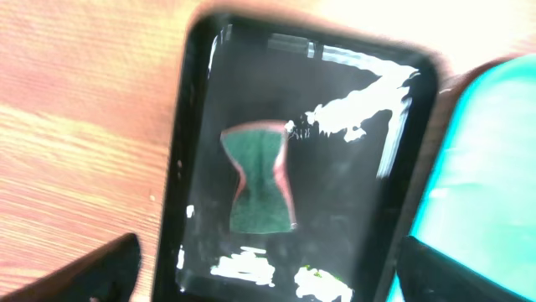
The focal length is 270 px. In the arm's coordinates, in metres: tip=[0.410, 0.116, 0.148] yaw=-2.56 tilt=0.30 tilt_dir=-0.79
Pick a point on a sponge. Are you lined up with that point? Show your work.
Sponge: pixel (254, 141)
Spot straight below the gripper: (277, 170)
Error right in the picture ~ -0.018 m
Error up in the picture ~ 0.023 m
Picture right, in the arm's axes = (cos(yaw), sin(yaw)) = (cos(-2.56), sin(-2.56)) = (-0.836, -0.549)
Picture up, in the arm's axes = (-sin(yaw), cos(yaw)) = (0.549, -0.836)
Move = error right * picture right + error up * picture up = -0.018 * (-0.836, -0.549) + 0.023 * (0.549, -0.836) = (0.028, -0.009) m
New position = tip + move = (0.410, 0.116) + (0.028, -0.009) = (0.438, 0.107) m
Distance to move = sqrt(0.028**2 + (-0.009)**2) = 0.029 m
Lined up (within 0.02 m)? 0.029 >= 0.02, so no
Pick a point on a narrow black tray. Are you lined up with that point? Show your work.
Narrow black tray: pixel (266, 70)
Spot straight below the gripper: (277, 170)
Error right in the picture ~ -0.012 m
Error up in the picture ~ 0.080 m
Picture right, in the arm's axes = (cos(yaw), sin(yaw)) = (cos(-2.56), sin(-2.56)) = (-0.836, -0.549)
Picture up, in the arm's axes = (-sin(yaw), cos(yaw)) = (0.549, -0.836)
Move = error right * picture right + error up * picture up = -0.012 * (-0.836, -0.549) + 0.080 * (0.549, -0.836) = (0.054, -0.060) m
New position = tip + move = (0.410, 0.116) + (0.054, -0.060) = (0.464, 0.056) m
Distance to move = sqrt(0.054**2 + (-0.060)**2) = 0.081 m
Lined up (within 0.02 m)? 0.081 >= 0.02, so no
